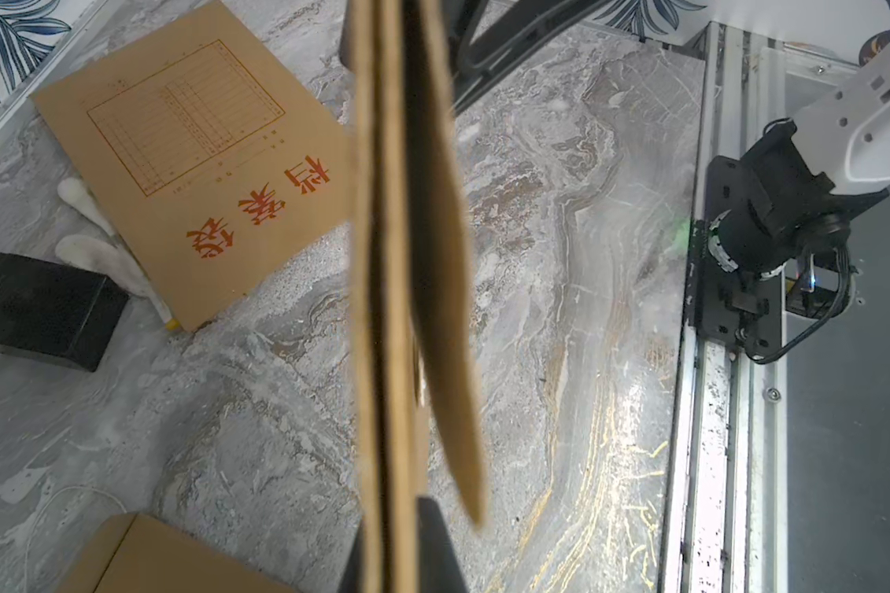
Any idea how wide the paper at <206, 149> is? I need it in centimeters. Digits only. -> 23.5
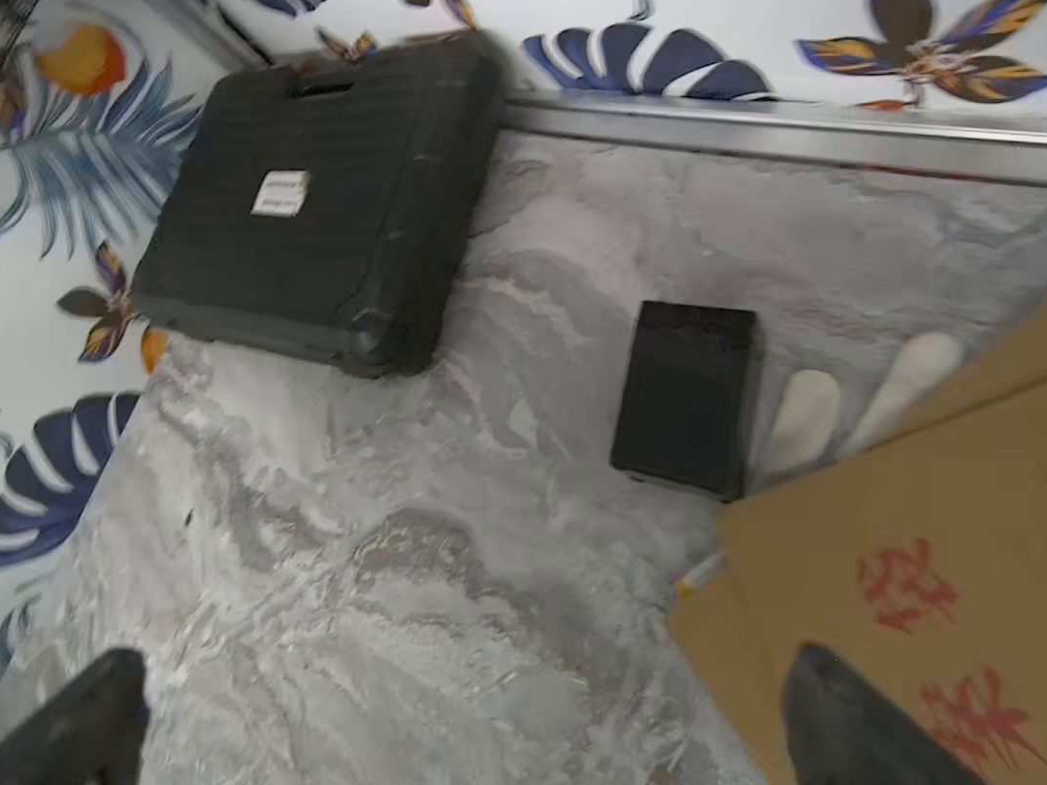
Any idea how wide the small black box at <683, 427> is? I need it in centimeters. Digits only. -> 7.3
